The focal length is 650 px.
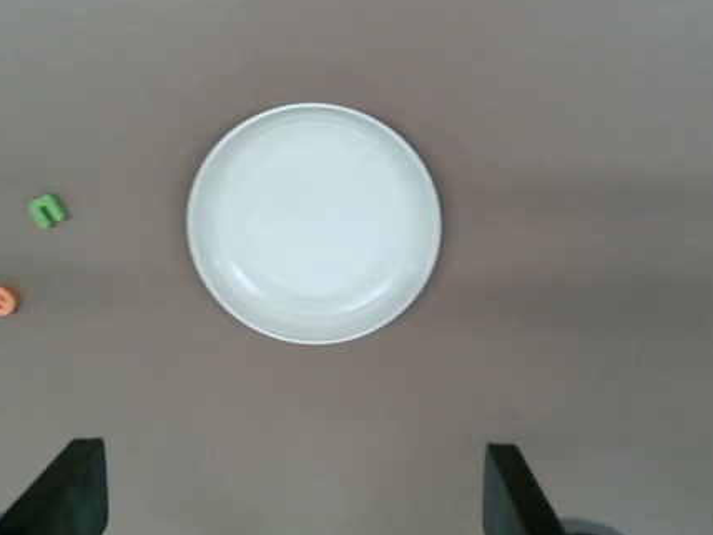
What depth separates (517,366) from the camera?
1.886 feet

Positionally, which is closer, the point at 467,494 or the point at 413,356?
the point at 413,356

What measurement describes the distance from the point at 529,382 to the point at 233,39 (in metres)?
0.38

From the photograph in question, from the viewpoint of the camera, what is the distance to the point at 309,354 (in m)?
0.57

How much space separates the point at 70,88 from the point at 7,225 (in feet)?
0.43

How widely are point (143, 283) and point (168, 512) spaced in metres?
0.24

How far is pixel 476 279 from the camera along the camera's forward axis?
0.55m

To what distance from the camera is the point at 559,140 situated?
0.51 m

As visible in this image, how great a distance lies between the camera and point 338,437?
0.60m

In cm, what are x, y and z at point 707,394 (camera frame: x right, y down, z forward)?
(31.1, 11.2, 58.3)

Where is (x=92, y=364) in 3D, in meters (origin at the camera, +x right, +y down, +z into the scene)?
(-0.238, 0.087, 0.579)

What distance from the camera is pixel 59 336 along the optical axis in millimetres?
569

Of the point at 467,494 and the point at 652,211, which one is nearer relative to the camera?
the point at 652,211

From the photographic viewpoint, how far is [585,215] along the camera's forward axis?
1.727ft

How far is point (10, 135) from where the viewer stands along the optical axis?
0.51 m

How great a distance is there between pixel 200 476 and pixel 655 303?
440mm

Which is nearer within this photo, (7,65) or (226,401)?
(7,65)

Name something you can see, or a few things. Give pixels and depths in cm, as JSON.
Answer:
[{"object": "empty beige plate", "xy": [314, 225], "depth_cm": 52.6}]
